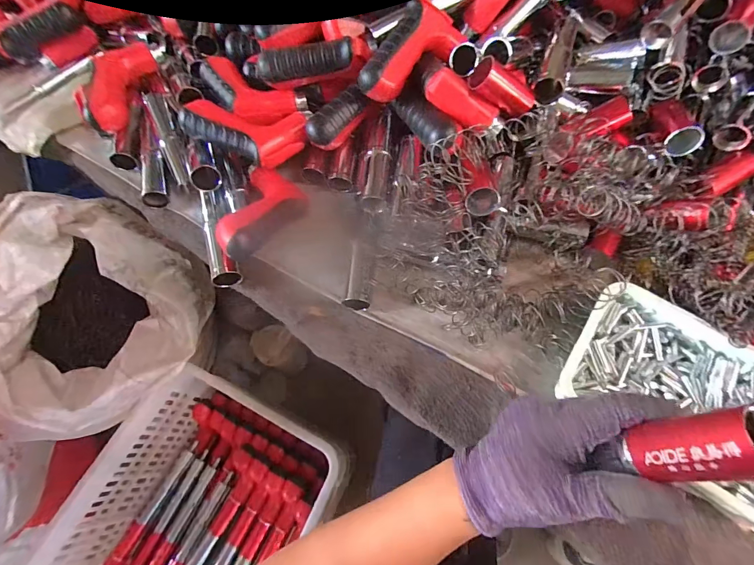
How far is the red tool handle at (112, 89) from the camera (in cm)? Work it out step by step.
Endpoints: (143, 43), (94, 127)
Real span: about 11.8 cm
Apparent span = sqrt((143 - 94)^2 + (127 - 43)^2) = 97 px
Focal length: about 370 px
Depth = focal length * real span / apparent span = 370 * 11.8 / 97 = 45.0 cm
